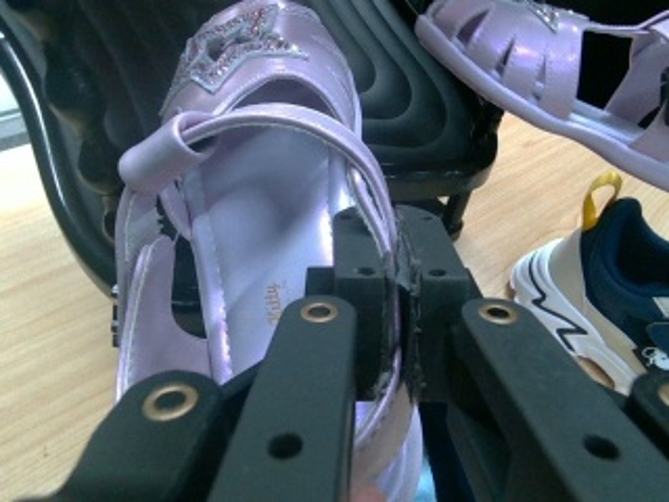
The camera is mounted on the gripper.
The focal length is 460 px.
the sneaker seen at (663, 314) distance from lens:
26 centimeters
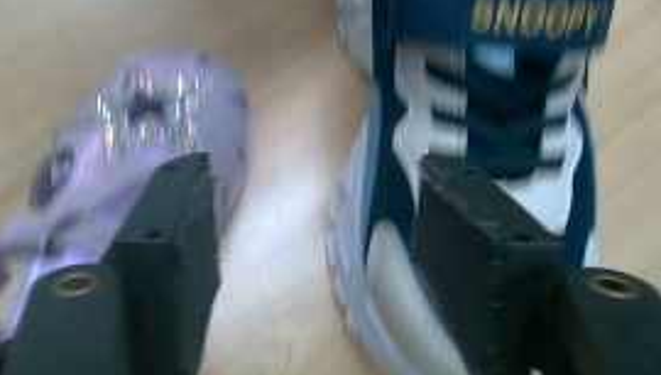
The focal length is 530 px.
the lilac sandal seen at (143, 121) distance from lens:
17 centimeters
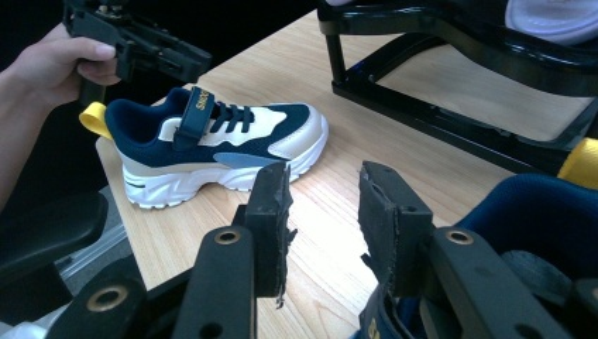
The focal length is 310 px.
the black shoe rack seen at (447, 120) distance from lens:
28 centimeters
